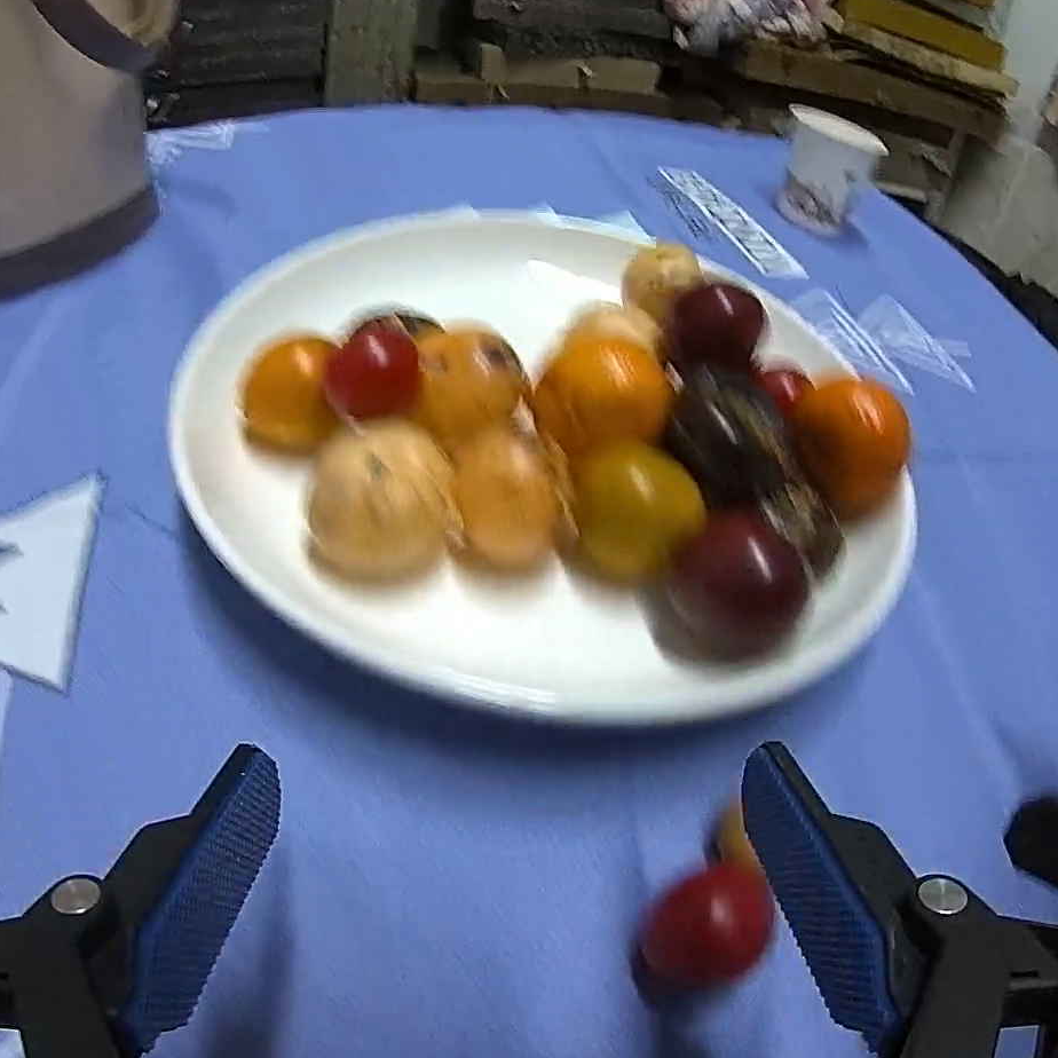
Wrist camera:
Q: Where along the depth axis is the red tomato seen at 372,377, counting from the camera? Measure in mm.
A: 194 millimeters
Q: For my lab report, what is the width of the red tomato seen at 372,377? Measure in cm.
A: 2.7 centimeters
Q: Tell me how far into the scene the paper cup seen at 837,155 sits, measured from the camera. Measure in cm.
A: 39.5 centimeters
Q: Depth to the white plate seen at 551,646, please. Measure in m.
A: 0.196 meters
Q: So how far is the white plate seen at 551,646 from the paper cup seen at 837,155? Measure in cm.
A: 42.8 centimeters
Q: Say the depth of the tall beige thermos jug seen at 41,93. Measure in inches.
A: 9.4 inches
